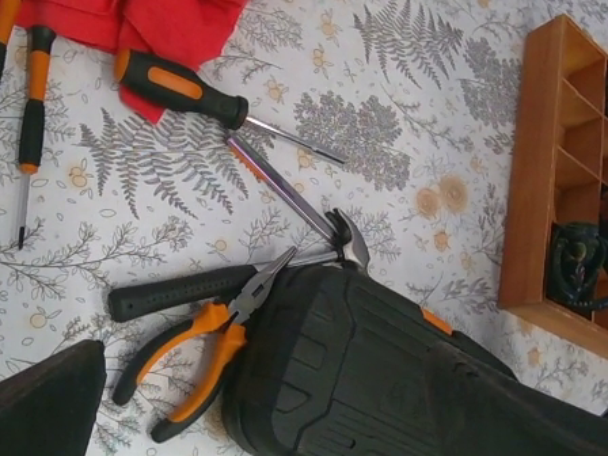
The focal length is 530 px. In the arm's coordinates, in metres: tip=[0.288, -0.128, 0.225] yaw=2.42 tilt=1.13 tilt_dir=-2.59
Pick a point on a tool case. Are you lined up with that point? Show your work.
Tool case: pixel (323, 388)
Spot straight below the gripper: (90, 362)
Gap right in the picture ~ 0.130 m
Gap up in the picture ~ -0.016 m
Picture right, in the arm's axes = (cos(yaw), sin(yaw)) = (cos(2.42), sin(2.42)) = (-0.751, 0.661)
Picture up, in the arm's axes = (-sin(yaw), cos(yaw)) = (-0.661, -0.751)
Move = gap right * picture right + gap up * picture up = 0.130 * (-0.751, 0.661) + (-0.016) * (-0.661, -0.751) = (-0.087, 0.098) m
Target = tip + move = (0.288, -0.128) + (-0.087, 0.098) = (0.201, -0.030) m
Distance to move = sqrt((-0.087)**2 + 0.098**2) = 0.131 m
Lined up (within 0.02 m)? 0.131 >= 0.02, so no
